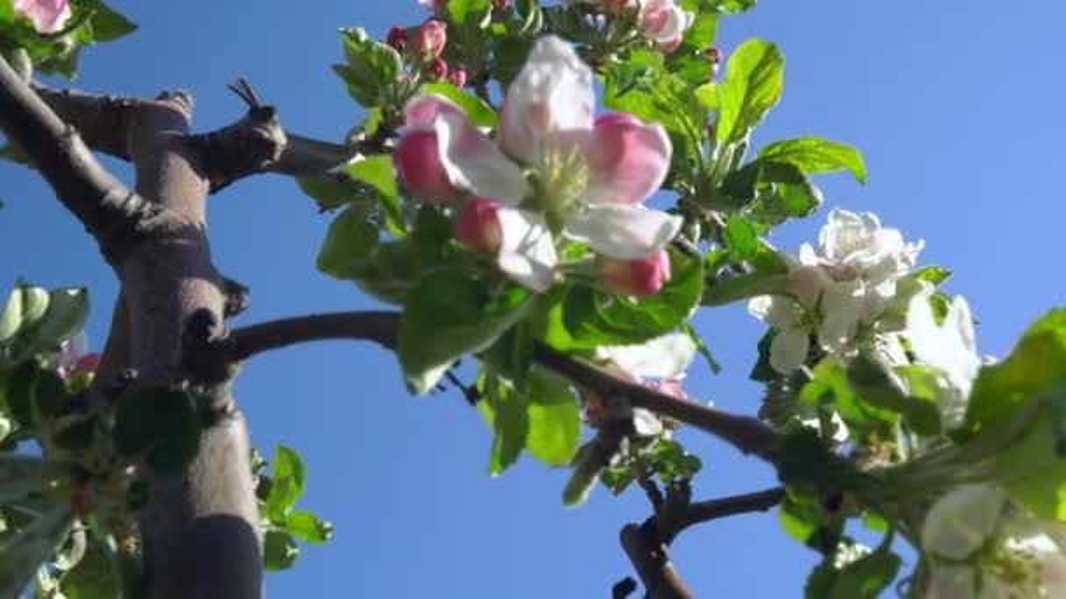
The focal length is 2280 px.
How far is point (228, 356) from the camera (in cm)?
65.5
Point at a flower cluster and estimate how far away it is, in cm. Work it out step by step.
Location: (547, 176)
Opposite edges: (407, 112), (674, 235)
Apparent size = sqrt((674 - 407)**2 + (235 - 112)**2) = 294 px
Physical size ~ 7.6 cm
Distance = focal length * physical size / apparent size = 2280 * 7.6 / 294 = 58.9 cm
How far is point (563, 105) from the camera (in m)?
0.593
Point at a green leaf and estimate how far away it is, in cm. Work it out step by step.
Location: (625, 314)
Opposite edges: (544, 335), (702, 288)
Apparent size = sqrt((702 - 544)**2 + (335 - 288)**2) = 165 px
Physical size ~ 4.3 cm
Distance = focal length * physical size / apparent size = 2280 * 4.3 / 165 = 59.4 cm
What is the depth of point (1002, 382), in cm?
57.5
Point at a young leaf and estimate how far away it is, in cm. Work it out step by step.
Location: (451, 323)
Opposite edges: (400, 361), (516, 286)
Apparent size = sqrt((516 - 400)**2 + (361 - 286)**2) = 138 px
Physical size ~ 3.4 cm
Distance = focal length * physical size / apparent size = 2280 * 3.4 / 138 = 56.2 cm
